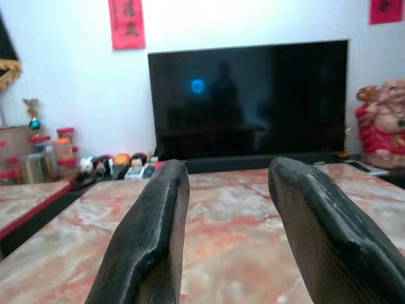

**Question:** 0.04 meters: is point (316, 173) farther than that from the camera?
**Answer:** Yes

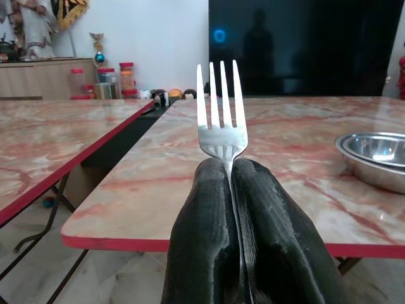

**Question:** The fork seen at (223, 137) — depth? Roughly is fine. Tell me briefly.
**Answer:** I'd say 0.12 meters.

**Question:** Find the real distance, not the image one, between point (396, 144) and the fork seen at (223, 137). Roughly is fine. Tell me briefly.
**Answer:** 0.41 meters or so.

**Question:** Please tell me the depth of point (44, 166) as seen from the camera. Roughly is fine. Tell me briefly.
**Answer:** It's 0.46 meters away.

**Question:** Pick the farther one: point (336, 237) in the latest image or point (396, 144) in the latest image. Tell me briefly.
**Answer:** Point (396, 144) in the latest image lies farther out.

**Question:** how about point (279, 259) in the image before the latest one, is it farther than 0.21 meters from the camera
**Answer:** Yes

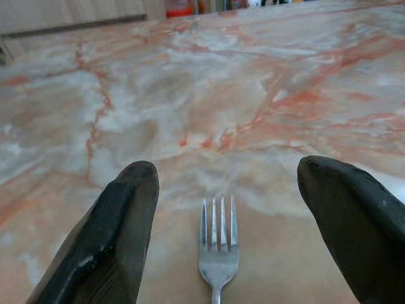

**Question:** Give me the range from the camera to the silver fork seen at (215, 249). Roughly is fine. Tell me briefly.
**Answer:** The camera is 0.15 meters from the silver fork seen at (215, 249).

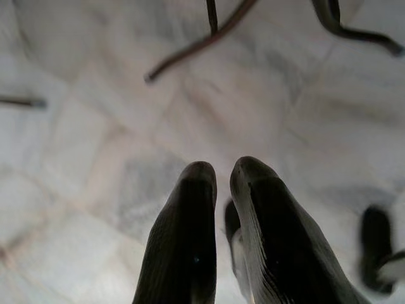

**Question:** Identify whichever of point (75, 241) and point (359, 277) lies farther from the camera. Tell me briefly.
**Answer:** The farther one is point (75, 241).

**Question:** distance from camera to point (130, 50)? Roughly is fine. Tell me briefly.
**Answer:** The depth is 0.78 meters.

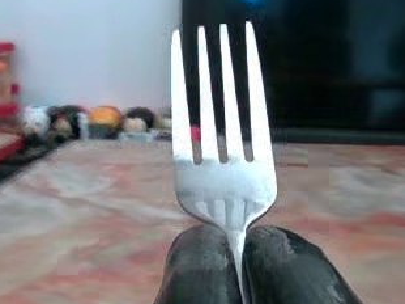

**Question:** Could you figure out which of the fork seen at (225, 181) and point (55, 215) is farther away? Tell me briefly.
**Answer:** It's point (55, 215).

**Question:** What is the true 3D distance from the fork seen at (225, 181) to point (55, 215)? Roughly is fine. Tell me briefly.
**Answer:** It comes to 0.46 meters.

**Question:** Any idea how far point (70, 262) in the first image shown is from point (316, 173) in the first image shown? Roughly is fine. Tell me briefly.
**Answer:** It comes to 0.48 meters.

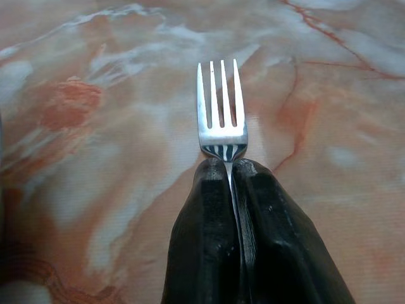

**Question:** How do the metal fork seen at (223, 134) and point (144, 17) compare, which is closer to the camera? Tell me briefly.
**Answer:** The metal fork seen at (223, 134) is in front.

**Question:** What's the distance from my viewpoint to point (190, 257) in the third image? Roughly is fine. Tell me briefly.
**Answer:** Estimated at 0.15 meters.

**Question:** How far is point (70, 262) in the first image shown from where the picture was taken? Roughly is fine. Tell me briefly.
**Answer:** It's 0.44 meters away.

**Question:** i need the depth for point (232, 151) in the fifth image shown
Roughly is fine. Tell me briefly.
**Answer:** I'd estimate 0.12 meters.

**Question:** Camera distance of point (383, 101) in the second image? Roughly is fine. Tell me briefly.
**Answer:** I'd say 0.92 meters.

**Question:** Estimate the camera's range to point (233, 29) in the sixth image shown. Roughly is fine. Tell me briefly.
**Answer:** It's about 0.18 meters away.

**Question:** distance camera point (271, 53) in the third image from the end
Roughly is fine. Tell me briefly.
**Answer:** It's 0.67 meters away.

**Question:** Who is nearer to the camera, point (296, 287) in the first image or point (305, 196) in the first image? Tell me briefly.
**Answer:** The closer one is point (305, 196) in the first image.

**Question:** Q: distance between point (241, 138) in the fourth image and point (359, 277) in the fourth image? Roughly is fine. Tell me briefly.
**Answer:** Roughly 0.43 meters.

